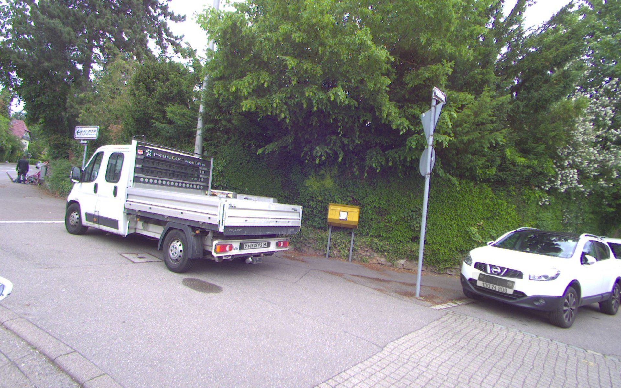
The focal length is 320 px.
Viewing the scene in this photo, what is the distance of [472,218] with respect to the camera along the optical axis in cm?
896

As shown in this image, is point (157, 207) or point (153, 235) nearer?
point (157, 207)

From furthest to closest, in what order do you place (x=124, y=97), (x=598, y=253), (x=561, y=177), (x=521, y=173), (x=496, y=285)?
(x=124, y=97) > (x=561, y=177) > (x=521, y=173) > (x=598, y=253) > (x=496, y=285)

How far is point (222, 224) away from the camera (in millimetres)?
4819

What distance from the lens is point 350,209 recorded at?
8615mm

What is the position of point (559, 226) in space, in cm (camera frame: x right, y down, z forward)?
(809, 76, 1041)

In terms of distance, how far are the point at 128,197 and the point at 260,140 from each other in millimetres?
3914

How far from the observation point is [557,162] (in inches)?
373

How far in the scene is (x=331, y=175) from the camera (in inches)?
354

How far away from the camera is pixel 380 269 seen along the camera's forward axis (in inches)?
335

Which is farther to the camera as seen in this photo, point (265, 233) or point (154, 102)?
point (154, 102)

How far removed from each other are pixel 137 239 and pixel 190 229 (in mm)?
3719

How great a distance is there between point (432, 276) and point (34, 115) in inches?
812

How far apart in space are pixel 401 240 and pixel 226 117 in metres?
6.02

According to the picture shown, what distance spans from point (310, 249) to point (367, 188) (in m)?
2.36

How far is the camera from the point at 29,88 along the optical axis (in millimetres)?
15486

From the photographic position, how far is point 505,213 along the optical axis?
360 inches

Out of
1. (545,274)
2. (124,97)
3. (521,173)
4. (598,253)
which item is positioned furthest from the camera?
(124,97)

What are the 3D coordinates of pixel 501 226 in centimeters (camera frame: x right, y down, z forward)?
(545, 66, 920)

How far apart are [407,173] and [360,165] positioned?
138 cm

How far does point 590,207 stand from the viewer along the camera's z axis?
444 inches

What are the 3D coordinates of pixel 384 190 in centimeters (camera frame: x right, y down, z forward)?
(201, -33, 890)
